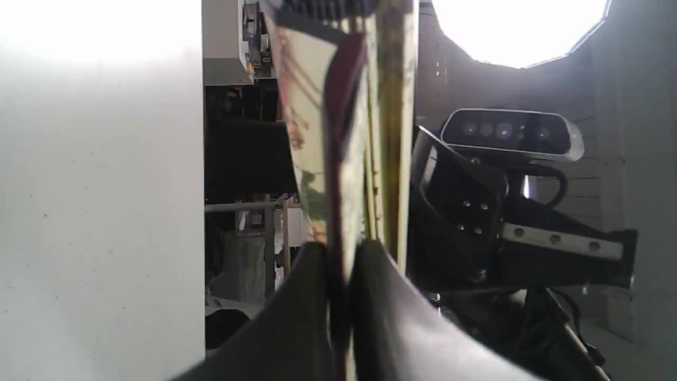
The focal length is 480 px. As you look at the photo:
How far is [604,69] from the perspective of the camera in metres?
3.690

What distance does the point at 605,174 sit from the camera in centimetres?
385.0

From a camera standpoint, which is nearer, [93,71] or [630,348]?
[93,71]

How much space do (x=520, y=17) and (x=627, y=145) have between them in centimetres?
170.3

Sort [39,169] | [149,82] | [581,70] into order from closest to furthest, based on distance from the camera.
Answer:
[39,169]
[149,82]
[581,70]

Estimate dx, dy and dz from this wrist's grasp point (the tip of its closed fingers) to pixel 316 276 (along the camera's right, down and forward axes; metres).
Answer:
(-0.005, -0.006, -0.025)

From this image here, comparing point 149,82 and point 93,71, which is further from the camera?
point 149,82

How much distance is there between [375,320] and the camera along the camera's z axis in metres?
0.081

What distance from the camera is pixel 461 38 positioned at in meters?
2.701

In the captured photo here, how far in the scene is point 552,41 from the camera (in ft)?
8.482

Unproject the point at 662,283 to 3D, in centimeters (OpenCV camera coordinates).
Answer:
(237.8, 87.4, 345.8)

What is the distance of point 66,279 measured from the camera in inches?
9.70

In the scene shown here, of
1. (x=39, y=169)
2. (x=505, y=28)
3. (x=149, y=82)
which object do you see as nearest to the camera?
(x=39, y=169)

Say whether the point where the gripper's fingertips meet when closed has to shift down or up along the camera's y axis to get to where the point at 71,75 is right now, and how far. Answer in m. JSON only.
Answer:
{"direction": "up", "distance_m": 0.076}

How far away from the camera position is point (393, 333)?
0.075 meters

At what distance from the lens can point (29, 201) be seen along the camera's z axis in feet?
0.707

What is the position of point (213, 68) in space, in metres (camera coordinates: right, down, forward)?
(-0.568, -0.449, 2.278)

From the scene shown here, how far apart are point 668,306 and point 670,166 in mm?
1000

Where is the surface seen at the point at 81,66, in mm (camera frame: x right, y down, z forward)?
(-140, -54, 268)

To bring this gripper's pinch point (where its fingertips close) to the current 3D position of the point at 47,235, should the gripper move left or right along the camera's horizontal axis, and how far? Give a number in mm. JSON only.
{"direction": "left", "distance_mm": 138}

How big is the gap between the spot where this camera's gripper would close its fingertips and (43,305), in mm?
175

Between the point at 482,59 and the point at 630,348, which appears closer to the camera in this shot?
the point at 482,59

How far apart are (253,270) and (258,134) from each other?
4.242ft

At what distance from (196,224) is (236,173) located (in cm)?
317.7

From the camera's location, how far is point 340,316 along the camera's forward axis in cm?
10.8

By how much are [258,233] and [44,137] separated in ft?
13.274

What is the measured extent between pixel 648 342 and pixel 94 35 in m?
4.358
